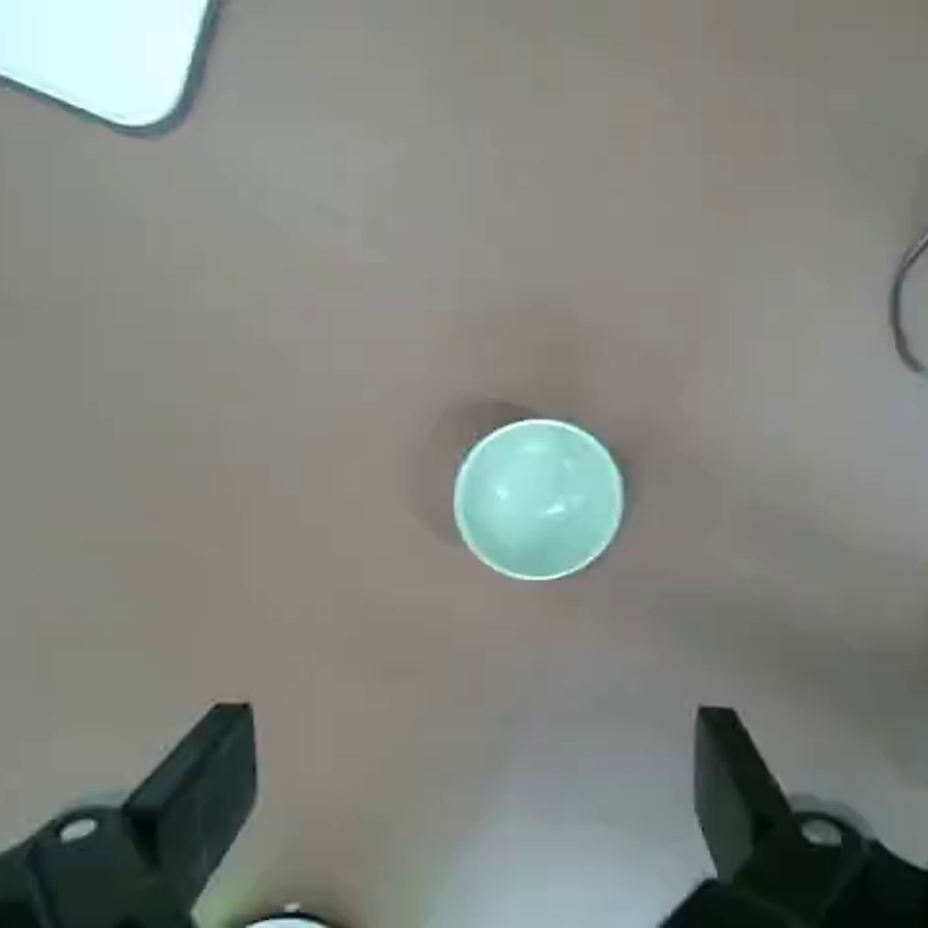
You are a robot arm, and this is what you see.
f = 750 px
> Give your best guess for how wide the small green bowl is. Report lengths in m. Roughly is fine.
approximately 0.13 meters
> What is the depth value of the worktop (m)? Roughly is fine.
approximately 0.55 meters
